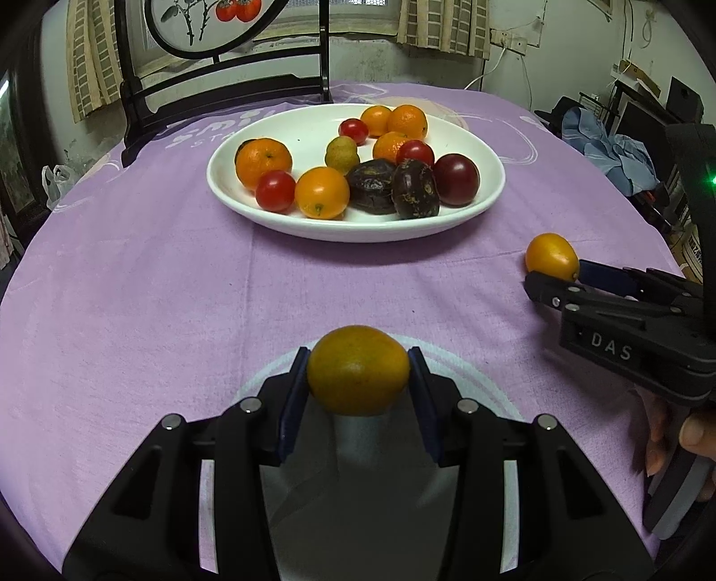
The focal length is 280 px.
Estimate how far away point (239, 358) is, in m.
0.126
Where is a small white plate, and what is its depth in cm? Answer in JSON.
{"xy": [291, 138], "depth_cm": 27.2}
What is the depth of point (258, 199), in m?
0.167
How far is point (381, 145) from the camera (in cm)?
20.6
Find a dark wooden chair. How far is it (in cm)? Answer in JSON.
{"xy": [215, 90], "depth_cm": 31.7}
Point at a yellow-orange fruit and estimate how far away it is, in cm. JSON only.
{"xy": [358, 368], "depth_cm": 9.2}
